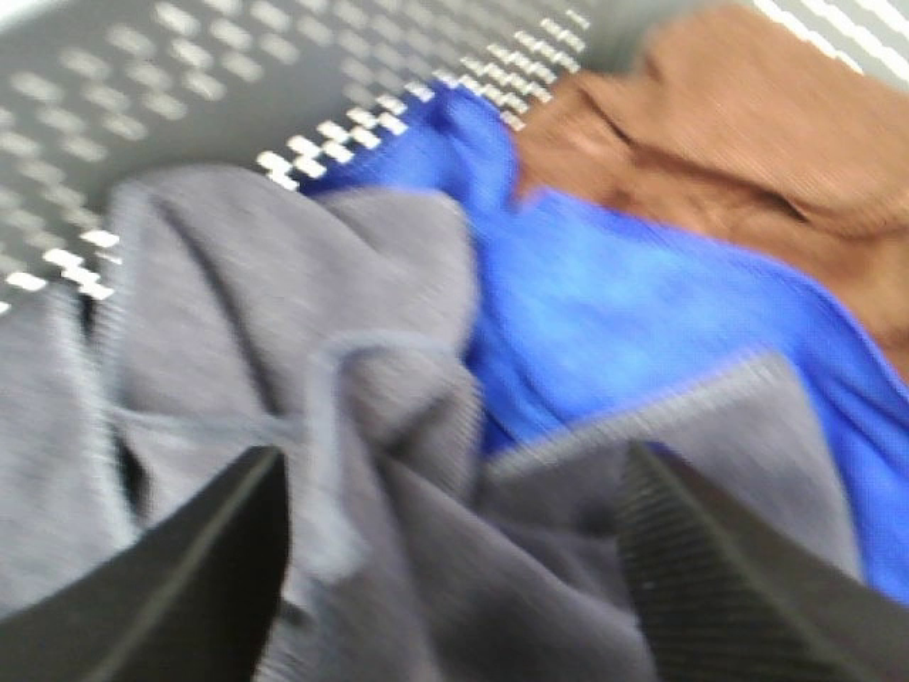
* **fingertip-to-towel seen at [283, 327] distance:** 3 in
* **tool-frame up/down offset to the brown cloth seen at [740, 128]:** 2 in up
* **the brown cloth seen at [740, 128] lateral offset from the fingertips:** 4 in to the right
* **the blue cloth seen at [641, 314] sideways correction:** 2 in to the right
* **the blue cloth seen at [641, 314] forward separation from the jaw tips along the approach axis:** 4 in
